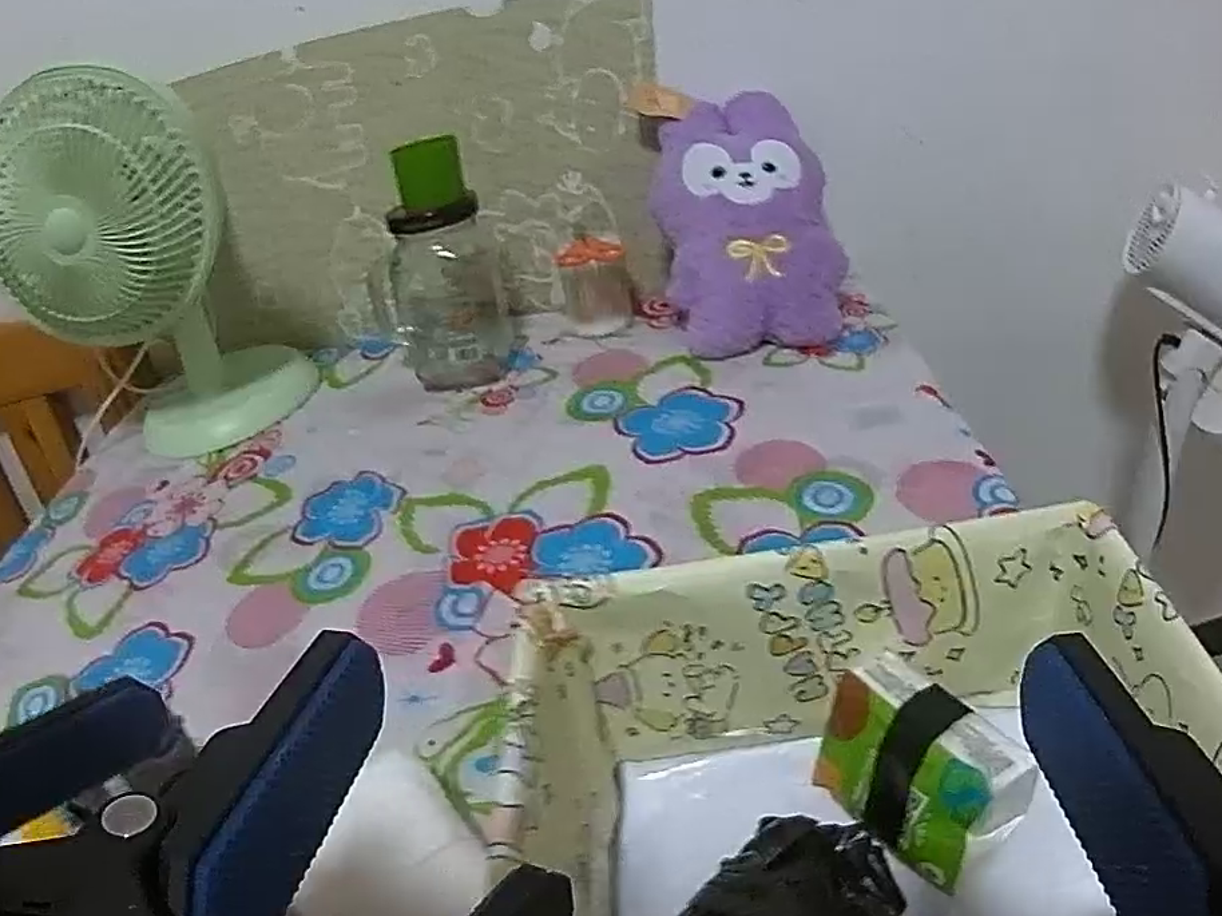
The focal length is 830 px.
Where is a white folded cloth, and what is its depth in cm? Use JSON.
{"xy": [400, 848], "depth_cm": 24.3}
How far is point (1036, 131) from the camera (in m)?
0.714
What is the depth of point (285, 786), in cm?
8.0
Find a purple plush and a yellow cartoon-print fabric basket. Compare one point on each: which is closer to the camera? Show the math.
Purple plush: pixel (754, 233), depth ≈ 60.6 cm
Yellow cartoon-print fabric basket: pixel (841, 594), depth ≈ 26.4 cm
Depths: 26.4 < 60.6
Closer: yellow cartoon-print fabric basket
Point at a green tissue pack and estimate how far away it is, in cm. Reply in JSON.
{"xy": [921, 768], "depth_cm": 23.1}
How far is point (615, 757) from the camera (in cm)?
28.6
